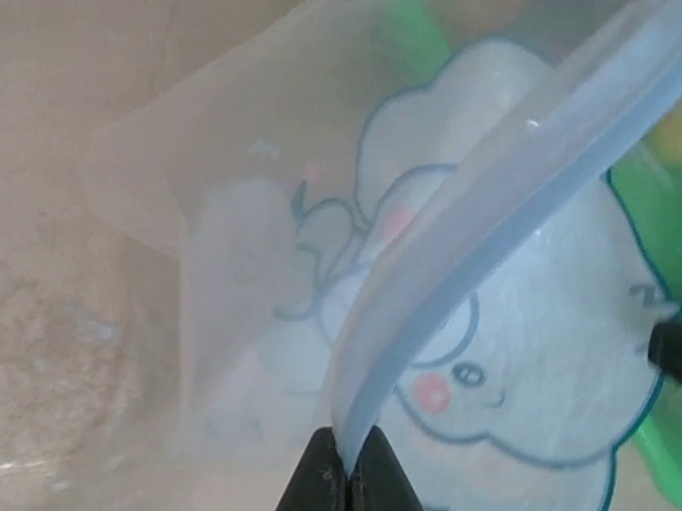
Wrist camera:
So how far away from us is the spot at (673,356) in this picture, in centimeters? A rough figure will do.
19

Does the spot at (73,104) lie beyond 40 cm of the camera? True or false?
false

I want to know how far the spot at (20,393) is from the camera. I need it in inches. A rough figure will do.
12

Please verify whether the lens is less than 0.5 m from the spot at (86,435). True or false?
true

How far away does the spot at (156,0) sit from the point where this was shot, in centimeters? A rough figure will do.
33

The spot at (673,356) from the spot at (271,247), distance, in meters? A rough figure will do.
0.21

